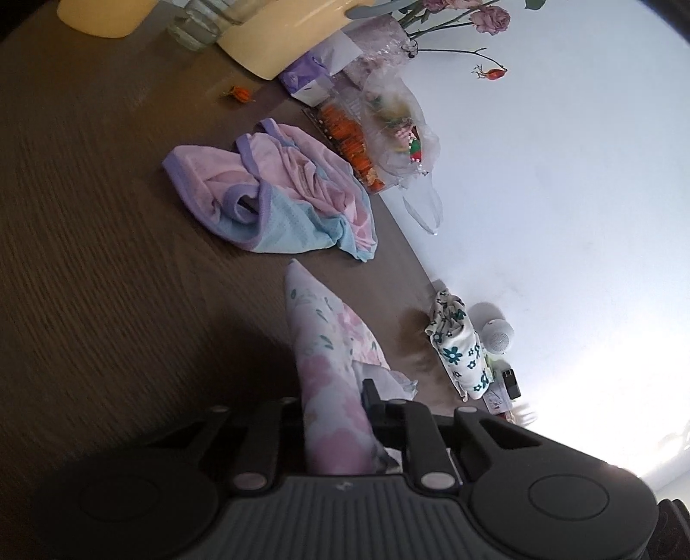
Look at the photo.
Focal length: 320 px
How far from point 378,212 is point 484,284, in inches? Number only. 12.4
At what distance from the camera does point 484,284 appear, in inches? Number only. 27.7
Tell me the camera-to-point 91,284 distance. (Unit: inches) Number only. 4.0
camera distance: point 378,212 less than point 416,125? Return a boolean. false
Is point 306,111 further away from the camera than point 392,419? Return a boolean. true
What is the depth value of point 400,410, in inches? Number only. 3.9
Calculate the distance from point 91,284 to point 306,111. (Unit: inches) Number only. 20.2
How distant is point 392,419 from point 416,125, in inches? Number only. 17.4
